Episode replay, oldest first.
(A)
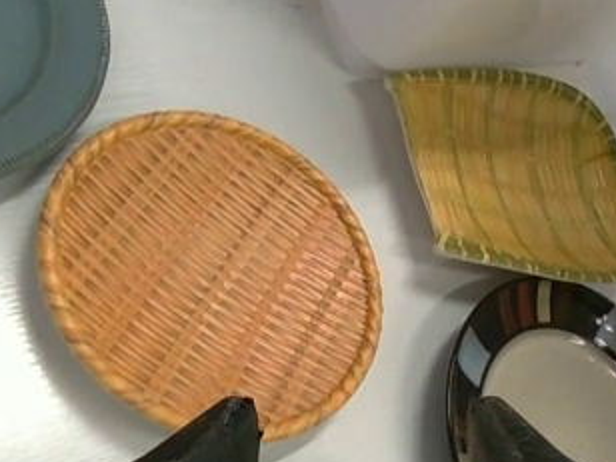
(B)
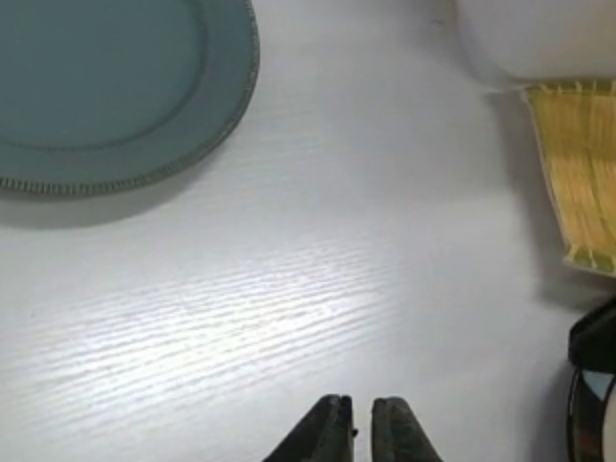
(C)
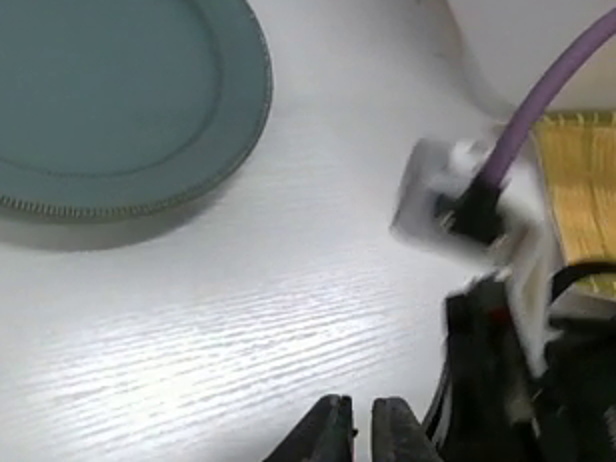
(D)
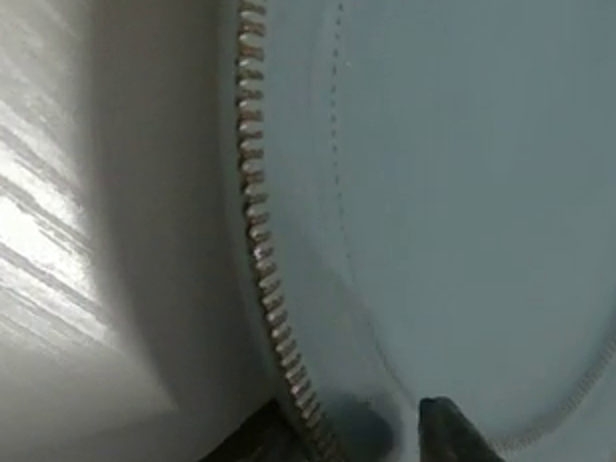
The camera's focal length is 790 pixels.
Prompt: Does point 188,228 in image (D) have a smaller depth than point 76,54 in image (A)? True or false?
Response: True

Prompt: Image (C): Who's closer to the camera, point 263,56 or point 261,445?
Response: Point 261,445

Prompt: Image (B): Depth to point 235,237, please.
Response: 41.1cm

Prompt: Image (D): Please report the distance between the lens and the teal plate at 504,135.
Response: 18.4cm

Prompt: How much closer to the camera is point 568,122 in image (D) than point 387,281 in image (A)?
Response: 25.8cm

